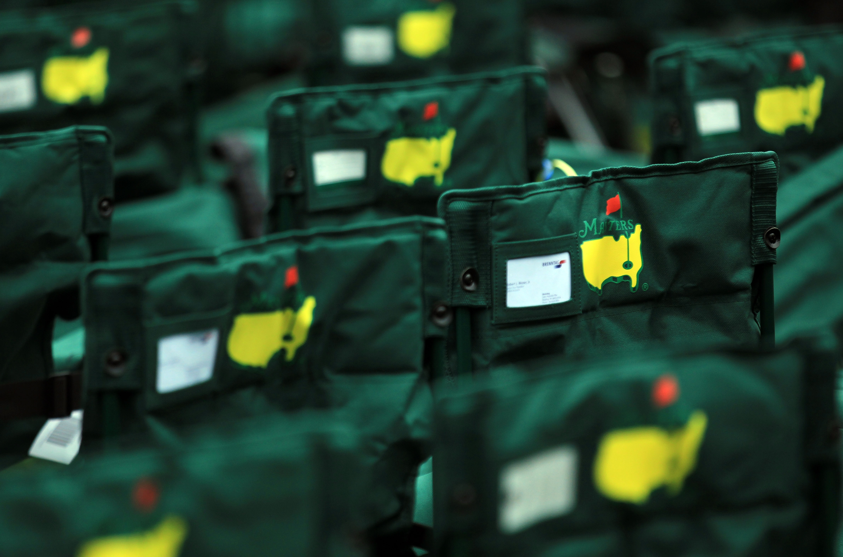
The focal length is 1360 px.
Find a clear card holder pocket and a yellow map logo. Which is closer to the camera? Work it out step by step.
Clear card holder pocket: at (536, 279), depth: about 180.9 cm
Yellow map logo: at (647, 459), depth: about 146.8 cm
Depths: 146.8 < 180.9
Closer to the camera: yellow map logo
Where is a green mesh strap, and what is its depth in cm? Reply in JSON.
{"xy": [763, 209], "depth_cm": 191.6}
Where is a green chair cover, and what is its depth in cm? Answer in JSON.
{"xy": [276, 341], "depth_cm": 176.9}
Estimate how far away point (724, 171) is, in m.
1.905
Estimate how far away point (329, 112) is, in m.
2.324
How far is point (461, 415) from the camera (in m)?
1.409
